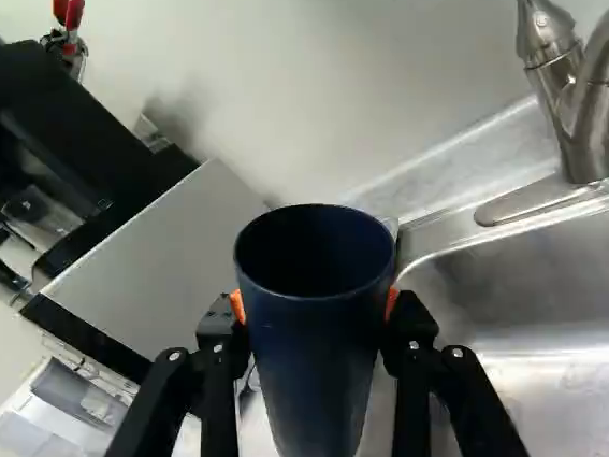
farther from camera (point (x=96, y=61) vs point (x=476, y=360)): Point (x=96, y=61).
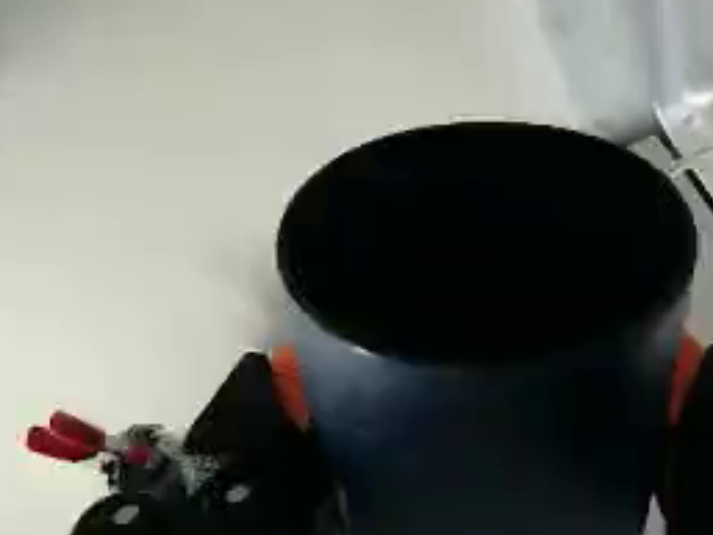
farther from camera (point (x=1, y=131) vs point (x=298, y=428)): Point (x=1, y=131).
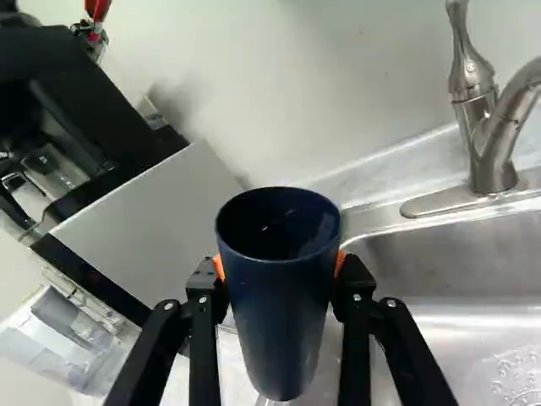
farther from camera (point (x=460, y=342) vs point (x=177, y=76)): Point (x=177, y=76).
